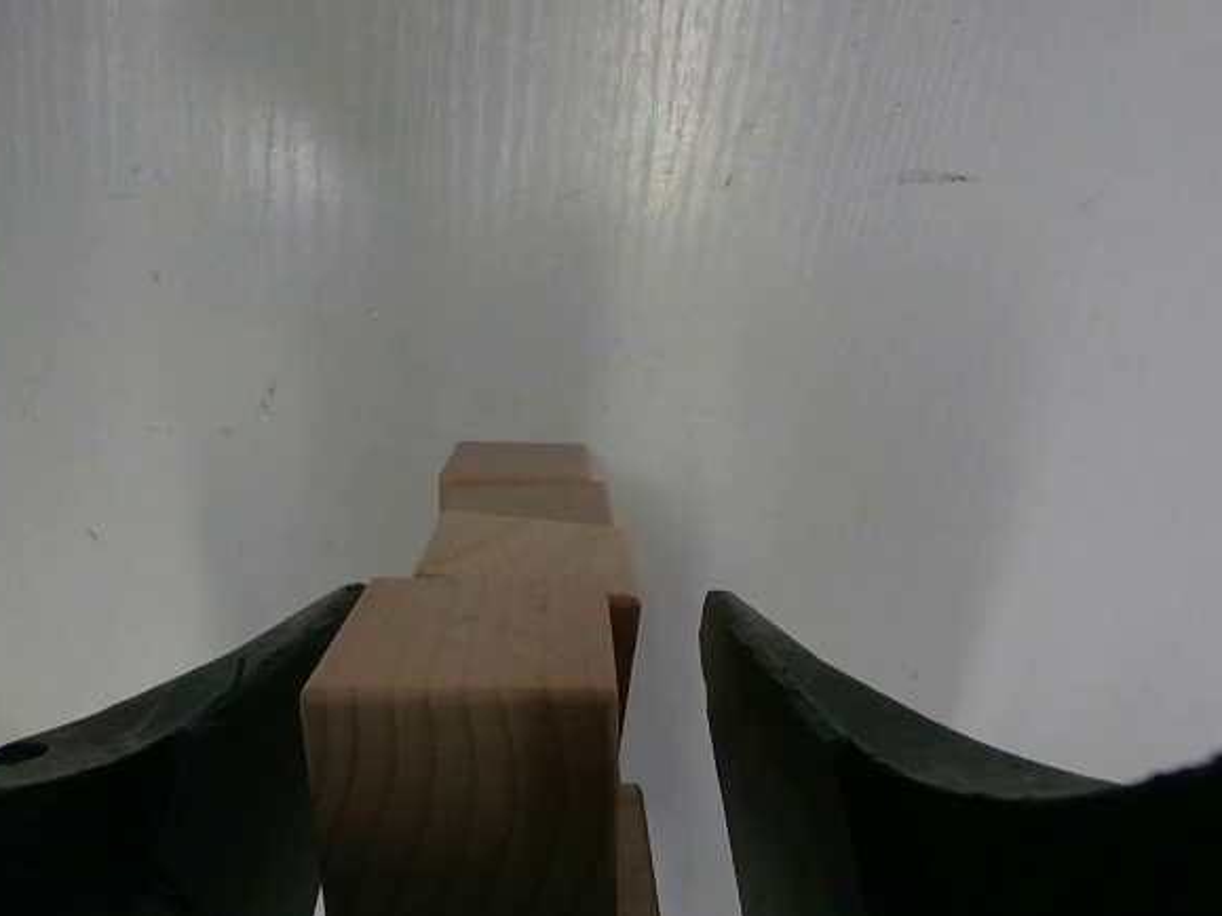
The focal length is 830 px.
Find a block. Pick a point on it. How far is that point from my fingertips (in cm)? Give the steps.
Where the fingertips would meet: pixel (534, 605), depth ≈ 14.9 cm
Block: pixel (459, 701), depth ≈ 7.7 cm
Forward = object depth − fingertip depth = 7.7 − 14.9 = -7.2 cm
Right of the fingertips ≈ -0.4 cm
Down from the fingertips ≈ 0.0 cm
Straight-line distance = √(forward² + right² + down²) = √((-7.2)² + (-0.4)² + 0.0²) = 7.2 cm
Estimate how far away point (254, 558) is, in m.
0.20
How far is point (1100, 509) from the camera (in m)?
0.20
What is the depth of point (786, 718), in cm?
9.2
